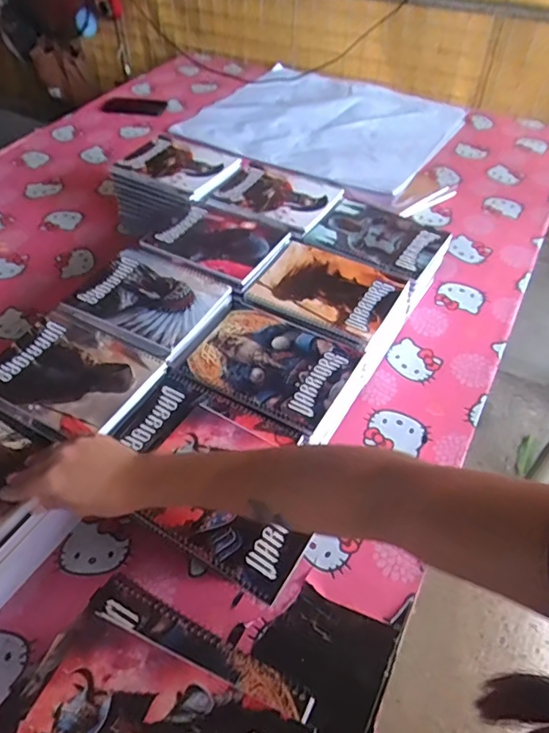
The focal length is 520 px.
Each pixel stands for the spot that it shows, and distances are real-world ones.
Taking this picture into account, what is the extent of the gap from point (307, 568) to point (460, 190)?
92.9 cm

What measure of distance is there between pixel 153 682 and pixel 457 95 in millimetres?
1749

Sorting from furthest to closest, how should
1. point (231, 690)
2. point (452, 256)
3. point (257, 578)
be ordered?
point (452, 256), point (257, 578), point (231, 690)

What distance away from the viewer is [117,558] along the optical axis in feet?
1.994

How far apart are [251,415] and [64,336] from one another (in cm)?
28.7

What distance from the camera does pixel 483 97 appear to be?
61.39 inches

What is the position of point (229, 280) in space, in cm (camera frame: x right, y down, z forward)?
(-6.8, -12.9, 77.6)

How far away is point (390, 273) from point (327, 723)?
58.5 cm

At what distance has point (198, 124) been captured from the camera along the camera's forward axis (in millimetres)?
1342

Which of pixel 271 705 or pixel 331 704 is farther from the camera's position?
pixel 331 704

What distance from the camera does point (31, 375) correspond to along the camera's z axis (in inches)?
25.95

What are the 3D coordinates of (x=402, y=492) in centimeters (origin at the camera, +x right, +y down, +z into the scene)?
(9.6, 9.4, 38.6)

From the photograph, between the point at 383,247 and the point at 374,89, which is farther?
the point at 374,89

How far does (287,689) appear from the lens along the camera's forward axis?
403mm

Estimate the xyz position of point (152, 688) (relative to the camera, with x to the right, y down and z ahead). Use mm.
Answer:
(-93, 245, 395)

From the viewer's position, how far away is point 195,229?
870 millimetres

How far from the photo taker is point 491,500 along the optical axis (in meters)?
0.341

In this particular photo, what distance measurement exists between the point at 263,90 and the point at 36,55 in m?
1.165

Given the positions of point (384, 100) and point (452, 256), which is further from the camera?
point (384, 100)

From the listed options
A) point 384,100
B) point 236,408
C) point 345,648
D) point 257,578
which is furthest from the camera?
point 384,100

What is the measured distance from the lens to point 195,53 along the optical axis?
68.60 inches

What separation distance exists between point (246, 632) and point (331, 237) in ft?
1.983

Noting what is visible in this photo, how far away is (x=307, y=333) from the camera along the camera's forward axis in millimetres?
710
